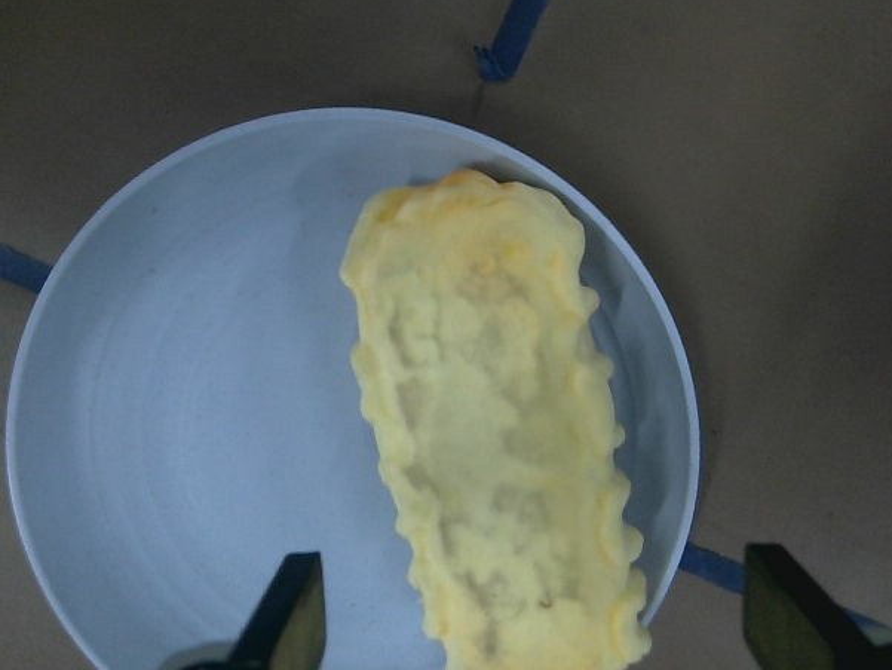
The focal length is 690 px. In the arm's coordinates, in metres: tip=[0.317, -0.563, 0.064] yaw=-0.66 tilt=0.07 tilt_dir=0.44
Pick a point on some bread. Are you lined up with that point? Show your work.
Bread: at (490, 433)
Where the gripper would land: (522, 535)
Gap right in the picture ≈ -0.007 m
Gap up in the picture ≈ 0.027 m
Picture right, in the arm's axes = (cos(yaw), sin(yaw)) = (cos(-0.66), sin(-0.66)) = (0.790, -0.613)
Picture up, in the arm's axes = (-sin(yaw), cos(yaw)) = (0.613, 0.790)
Move = gap right · picture right + gap up · picture up = -0.007 · (0.790, -0.613) + 0.027 · (0.613, 0.790) = (0.011, 0.026) m
Goal = tip + move = (0.317, -0.563) + (0.011, 0.026) = (0.328, -0.537) m
Length of the move = √(0.011² + 0.026²) = 0.028 m
Lined up (within 0.02 m)? 0.028 ≥ 0.02, so no
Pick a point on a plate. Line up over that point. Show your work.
Plate: at (164, 447)
Where the gripper would land: (522, 535)
Gap right in the picture ≈ -0.108 m
Gap up in the picture ≈ 0.016 m
Picture right, in the arm's axes = (cos(yaw), sin(yaw)) = (cos(-0.66), sin(-0.66)) = (0.790, -0.613)
Picture up, in the arm's axes = (-sin(yaw), cos(yaw)) = (0.613, 0.790)
Move = gap right · picture right + gap up · picture up = -0.108 · (0.790, -0.613) + 0.016 · (0.613, 0.790) = (-0.076, 0.079) m
Goal = tip + move = (0.317, -0.563) + (-0.076, 0.079) = (0.241, -0.484) m
Length of the move = √((-0.076)² + 0.079²) = 0.110 m
Lined up to begin with (within 0.02 m)? 0.110 ≥ 0.02, so no
